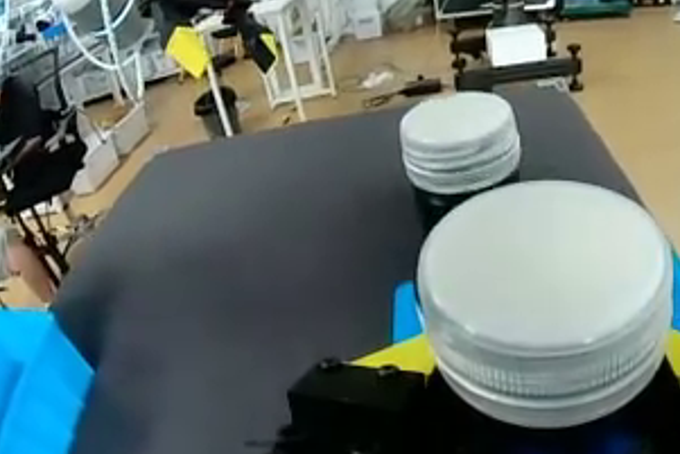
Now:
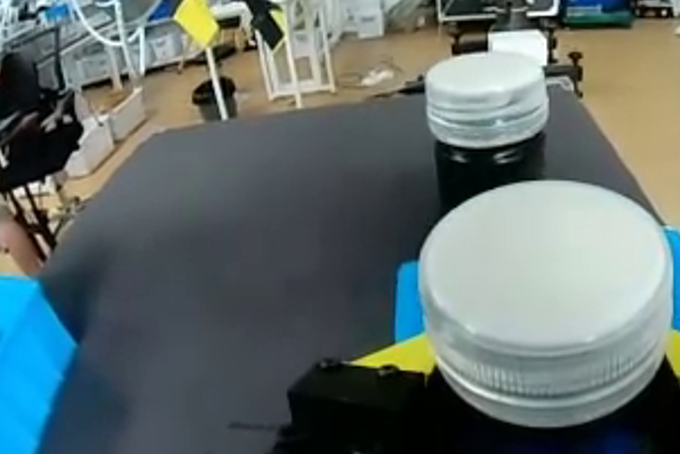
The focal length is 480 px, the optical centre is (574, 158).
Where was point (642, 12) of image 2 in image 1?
[640, 0]
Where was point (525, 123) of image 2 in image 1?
[496, 166]
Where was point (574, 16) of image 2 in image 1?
[572, 8]
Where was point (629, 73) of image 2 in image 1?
[628, 62]
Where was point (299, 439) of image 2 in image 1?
on the gripper
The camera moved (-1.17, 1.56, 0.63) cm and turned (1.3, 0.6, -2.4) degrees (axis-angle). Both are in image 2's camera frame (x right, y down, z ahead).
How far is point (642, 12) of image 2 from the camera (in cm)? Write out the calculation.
In image 1: (640, 0)
Lens distortion: too large to triangulate
Depth: about 409.8 cm
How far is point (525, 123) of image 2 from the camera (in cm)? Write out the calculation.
In image 1: (496, 166)
Lens distortion: small
Without the rotation = (496, 166) rotated by (-1.3, -0.6, 2.4) degrees = (490, 174)
Disparity in y = 174 - 123 = 51 px
Pixels from centre = 174 - 158 = 16 px
Depth = (focal length * move down - pixels from centre * move ahead) / disparity = (480 * 1.56 - 16 * 0.63) / 51 = (748.8 - 10.08) / 51 = 738.72 / 51 = 14.5 cm
